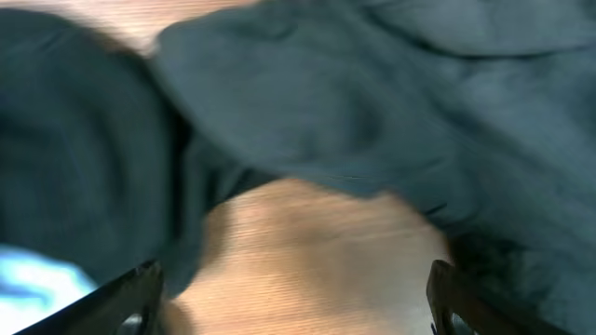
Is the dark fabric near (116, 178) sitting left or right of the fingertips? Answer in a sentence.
With the gripper as reference, the dark fabric near (116, 178) sits to the left.
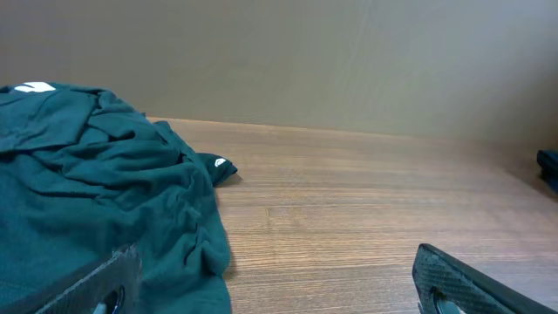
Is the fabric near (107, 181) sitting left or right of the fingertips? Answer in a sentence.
With the gripper as reference, the fabric near (107, 181) sits to the left.
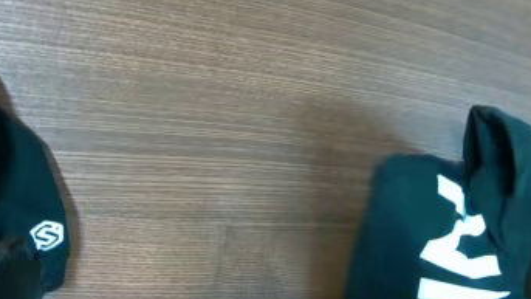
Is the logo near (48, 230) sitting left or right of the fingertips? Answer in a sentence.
With the gripper as reference, the logo near (48, 230) sits to the left.
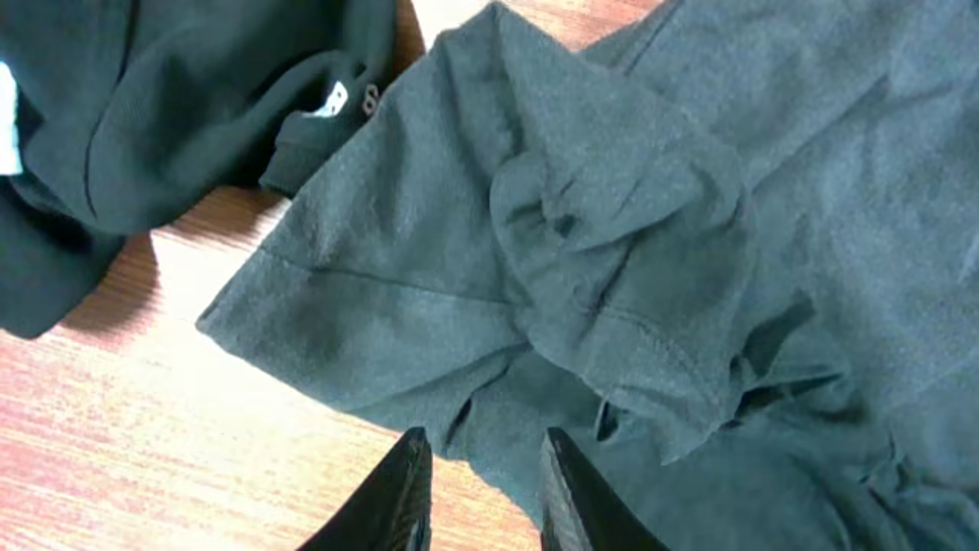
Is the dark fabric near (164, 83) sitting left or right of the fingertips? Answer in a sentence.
With the gripper as reference, the dark fabric near (164, 83) sits to the left.
